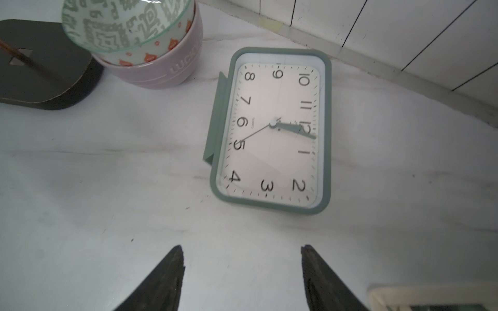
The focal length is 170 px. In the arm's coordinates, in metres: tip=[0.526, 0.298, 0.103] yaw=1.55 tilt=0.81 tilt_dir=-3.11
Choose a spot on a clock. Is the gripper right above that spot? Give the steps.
Clock: at (267, 151)
Where the gripper would land: (248, 240)
Error right in the image ≈ 0.018 m
Error up in the image ≈ 0.072 m
Image right, in the arm's axes = (cos(yaw), sin(yaw)) = (cos(1.55), sin(1.55)) = (0.021, 1.000)
Image up, in the arm's axes = (-sin(yaw), cos(yaw)) = (-1.000, 0.021)
Move = error right × image right + error up × image up = 0.018 × (0.021, 1.000) + 0.072 × (-1.000, 0.021) = (-0.072, 0.020) m
Target = tip + move = (0.526, 0.298) + (-0.072, 0.020) = (0.454, 0.318) m
Length of the move = √((-0.072)² + 0.020²) = 0.075 m
Lined up (within 0.02 m)? 0.075 ≥ 0.02, so no
